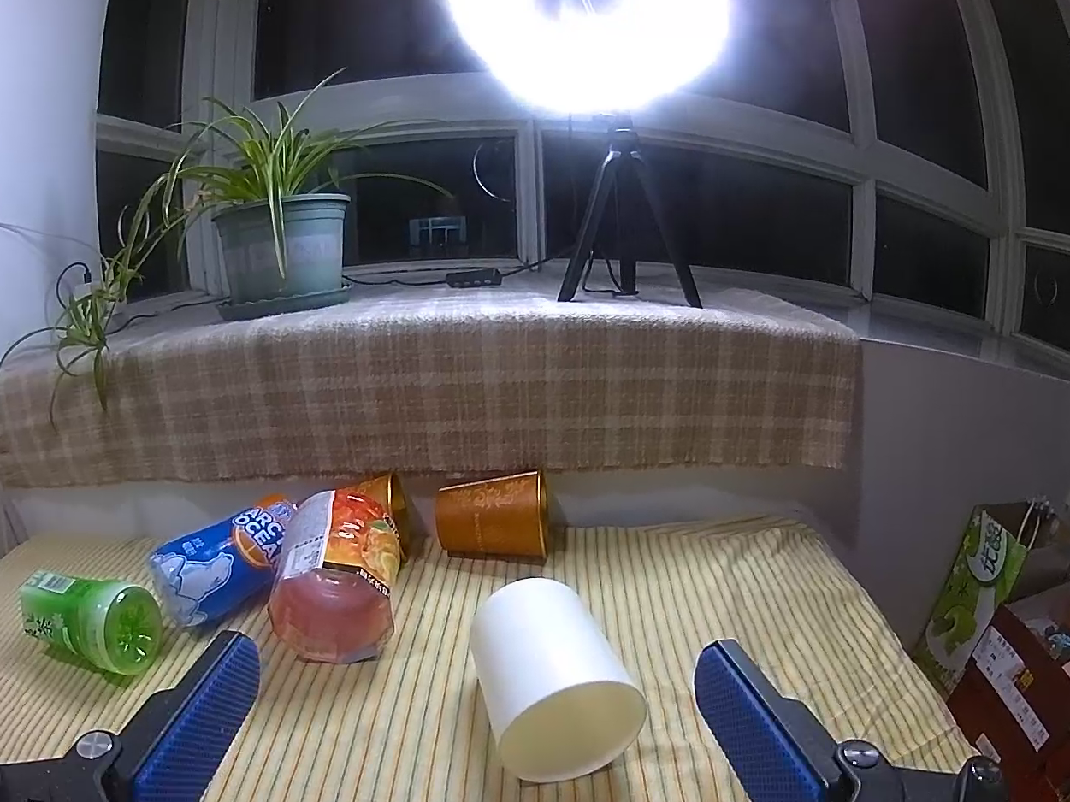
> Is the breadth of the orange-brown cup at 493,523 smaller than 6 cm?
no
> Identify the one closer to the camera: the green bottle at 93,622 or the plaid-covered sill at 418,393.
The green bottle, it seems.
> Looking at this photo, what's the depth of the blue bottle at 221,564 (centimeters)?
Estimated at 35.0 cm.
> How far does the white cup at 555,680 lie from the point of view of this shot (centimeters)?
22.6 cm or so.
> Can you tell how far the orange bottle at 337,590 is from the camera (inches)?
Close to 11.9 in.
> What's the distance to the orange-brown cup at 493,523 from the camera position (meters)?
It's about 0.418 m away.
